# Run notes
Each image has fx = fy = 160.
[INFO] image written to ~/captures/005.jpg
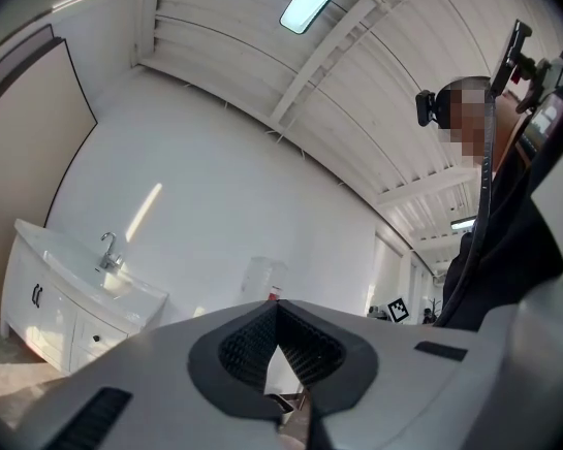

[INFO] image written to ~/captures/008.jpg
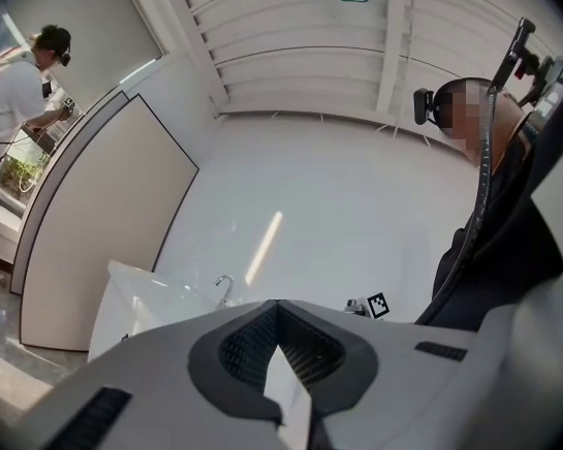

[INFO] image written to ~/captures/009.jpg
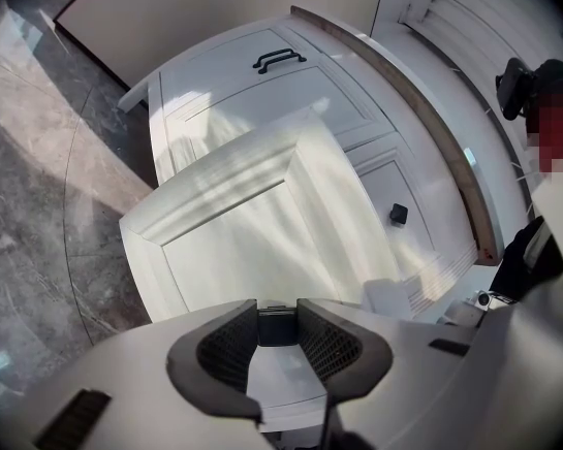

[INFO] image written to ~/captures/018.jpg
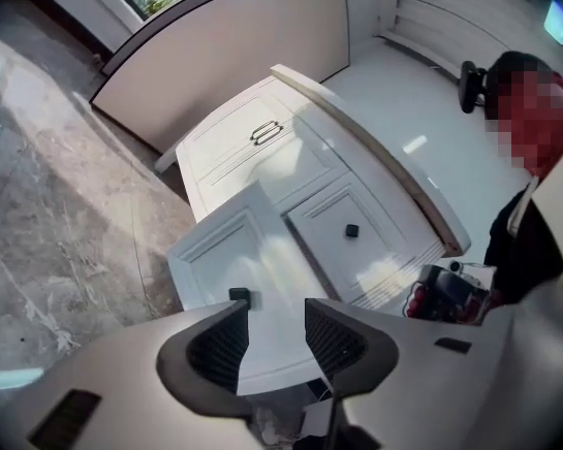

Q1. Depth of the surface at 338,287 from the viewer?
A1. about 36 cm

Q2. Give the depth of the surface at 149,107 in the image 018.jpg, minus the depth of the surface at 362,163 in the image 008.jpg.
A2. -64 cm

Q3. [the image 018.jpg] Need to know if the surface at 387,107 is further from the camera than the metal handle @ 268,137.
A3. yes

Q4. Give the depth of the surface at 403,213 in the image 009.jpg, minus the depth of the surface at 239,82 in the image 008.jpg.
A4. -129 cm

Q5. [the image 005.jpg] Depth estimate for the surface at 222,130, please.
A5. about 145 cm

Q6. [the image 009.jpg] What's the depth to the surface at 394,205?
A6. about 23 cm

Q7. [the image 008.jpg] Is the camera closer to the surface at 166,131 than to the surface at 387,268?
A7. no

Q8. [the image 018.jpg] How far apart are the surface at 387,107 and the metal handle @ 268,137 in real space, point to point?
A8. about 114 cm

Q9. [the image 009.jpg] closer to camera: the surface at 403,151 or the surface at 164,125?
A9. the surface at 403,151

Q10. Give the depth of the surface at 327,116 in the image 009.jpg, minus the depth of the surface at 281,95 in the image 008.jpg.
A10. -126 cm

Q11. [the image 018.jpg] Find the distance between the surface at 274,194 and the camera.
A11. about 46 cm

